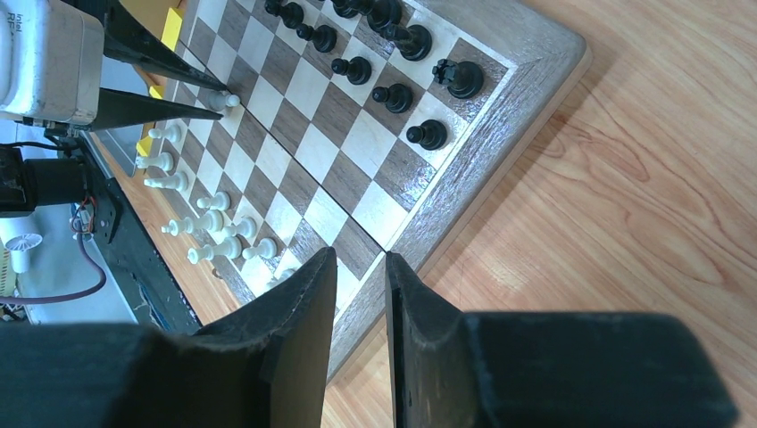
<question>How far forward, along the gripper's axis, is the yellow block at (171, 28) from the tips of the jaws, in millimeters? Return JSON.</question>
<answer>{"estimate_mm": 255}</answer>
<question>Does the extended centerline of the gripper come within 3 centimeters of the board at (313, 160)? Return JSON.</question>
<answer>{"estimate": false}</answer>
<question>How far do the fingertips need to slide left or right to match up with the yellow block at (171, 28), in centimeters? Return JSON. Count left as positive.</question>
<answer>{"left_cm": 17.3}</answer>
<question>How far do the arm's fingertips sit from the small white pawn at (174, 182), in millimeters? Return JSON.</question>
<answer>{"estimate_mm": 262}</answer>
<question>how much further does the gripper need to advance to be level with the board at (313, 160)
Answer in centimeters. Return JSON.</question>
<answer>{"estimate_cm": 10.6}</answer>
